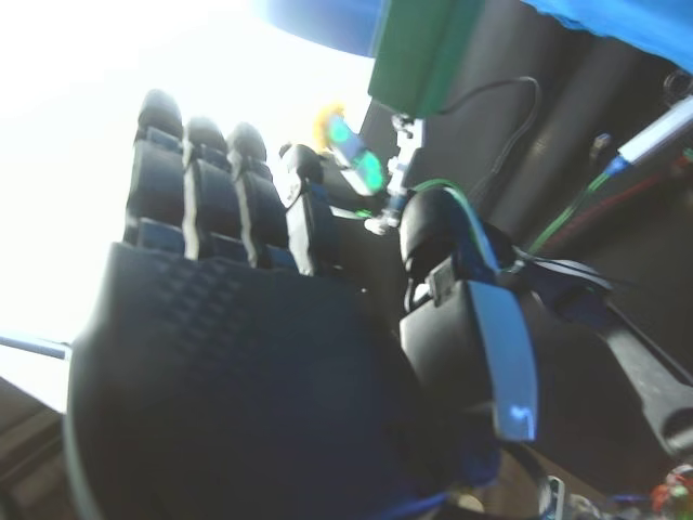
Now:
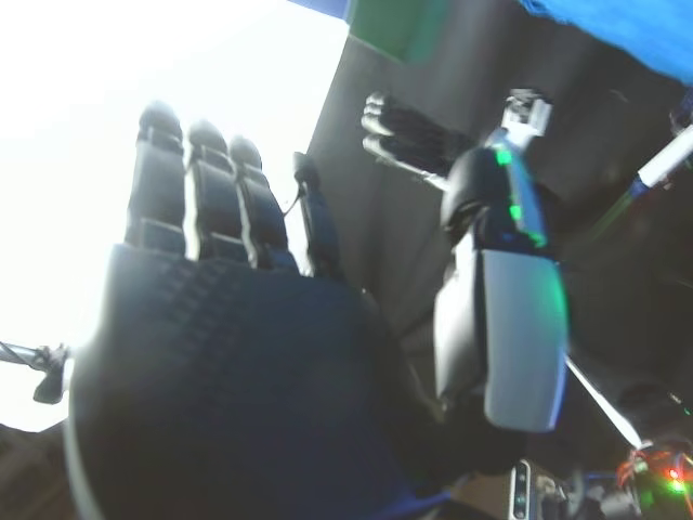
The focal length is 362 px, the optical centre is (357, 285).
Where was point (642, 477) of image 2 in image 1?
[680, 500]
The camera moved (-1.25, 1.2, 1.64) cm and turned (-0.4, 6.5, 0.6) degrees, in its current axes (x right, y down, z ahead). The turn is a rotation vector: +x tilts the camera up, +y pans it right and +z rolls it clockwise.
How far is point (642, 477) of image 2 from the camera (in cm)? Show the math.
In image 1: (680, 500)
Lens distortion: too large to triangulate
Depth by eye ≈ 37.6 cm
